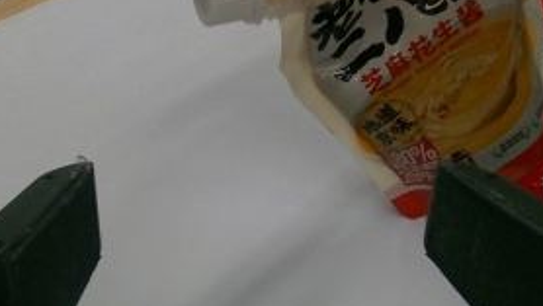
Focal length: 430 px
Q1. please estimate depth for the spout pouch seen at column 430, row 73
(in inches)
A1. 6.6 inches

Q2. is point column 428, row 191 nearer to camera compared to point column 354, row 16
(yes/no)
A2. No

Q3. What's the distance from my viewpoint to point column 434, row 63 in inches?
A3. 6.5 inches

Q4. How far away from the viewer does point column 317, row 201 sit in inches?
A4. 9.0 inches

Q5. Let me check the distance from point column 467, row 234 to the spout pouch seen at column 430, row 73. (in inches)
A5. 3.6 inches

